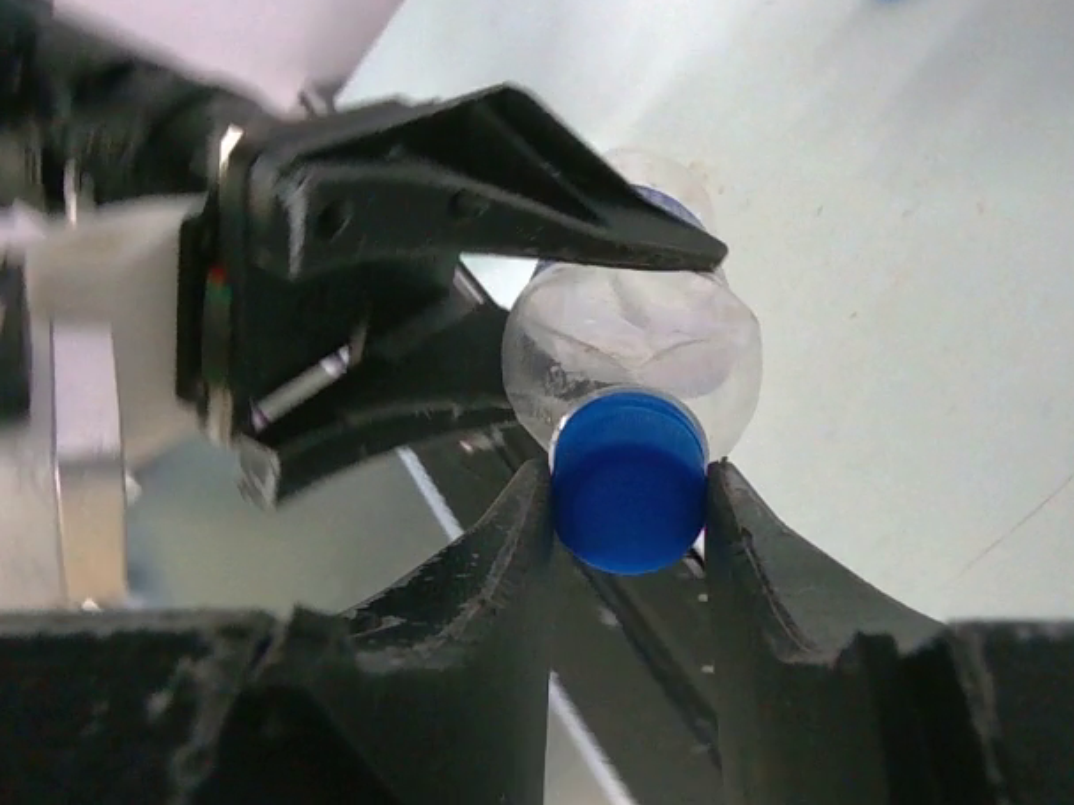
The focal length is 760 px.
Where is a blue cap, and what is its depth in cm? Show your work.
Pixel: (627, 448)
Opposite edges: (629, 391), (629, 574)
Apparent size = 574 - 391 = 183 px
Actual size ≈ 3.3 cm
Distance from the camera = focal length * actual size / apparent size = 760 * 3.3 / 183 = 13.7 cm
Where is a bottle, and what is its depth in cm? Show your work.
Pixel: (632, 342)
Opposite edges: (518, 414), (744, 429)
Apparent size = sqrt((744 - 518)^2 + (429 - 414)^2) = 226 px
Actual size ≈ 5.8 cm
Distance from the camera = focal length * actual size / apparent size = 760 * 5.8 / 226 = 19.5 cm
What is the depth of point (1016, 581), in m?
0.357
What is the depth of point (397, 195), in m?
0.158
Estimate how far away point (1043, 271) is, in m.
0.379
